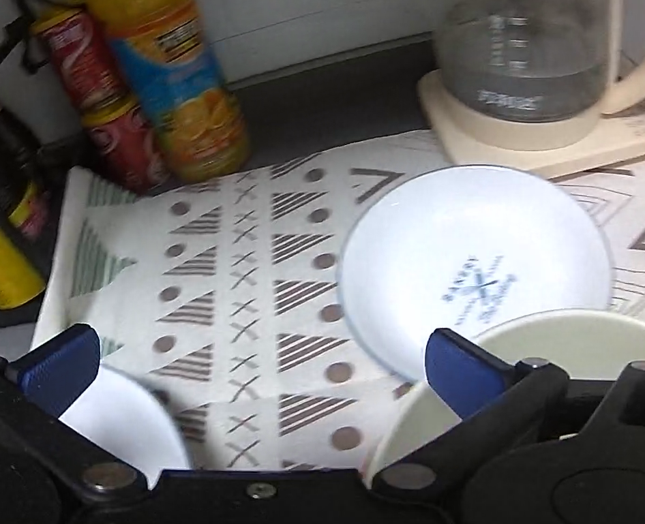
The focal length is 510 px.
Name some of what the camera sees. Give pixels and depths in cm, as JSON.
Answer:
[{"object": "small plate", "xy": [478, 264], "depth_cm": 34.5}, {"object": "orange juice bottle", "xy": [157, 45], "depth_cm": 36.1}, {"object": "cloth", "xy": [239, 277], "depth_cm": 39.0}, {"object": "cream bowl", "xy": [587, 366], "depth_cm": 19.8}]

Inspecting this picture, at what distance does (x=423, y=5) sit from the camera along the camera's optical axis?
46.4cm

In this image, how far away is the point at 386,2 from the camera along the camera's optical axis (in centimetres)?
45.6

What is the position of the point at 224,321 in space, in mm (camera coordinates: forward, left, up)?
(366, 71, -44)

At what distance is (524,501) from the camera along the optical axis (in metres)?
0.05

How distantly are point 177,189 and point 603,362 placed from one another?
398 millimetres

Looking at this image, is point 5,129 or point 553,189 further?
point 5,129

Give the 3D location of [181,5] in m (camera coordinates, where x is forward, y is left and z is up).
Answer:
(0.356, 0.110, 0.205)

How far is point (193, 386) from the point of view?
0.33 meters

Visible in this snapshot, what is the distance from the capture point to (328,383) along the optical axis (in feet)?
1.04

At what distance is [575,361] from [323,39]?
40.4 cm

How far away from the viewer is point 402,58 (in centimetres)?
48.5

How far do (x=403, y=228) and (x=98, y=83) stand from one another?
298 millimetres

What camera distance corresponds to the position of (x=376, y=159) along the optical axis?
0.44 meters

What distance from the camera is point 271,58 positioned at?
0.49 metres

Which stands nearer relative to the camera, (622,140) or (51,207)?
(622,140)

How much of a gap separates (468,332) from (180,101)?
29.4 cm

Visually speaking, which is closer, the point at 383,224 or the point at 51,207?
the point at 383,224
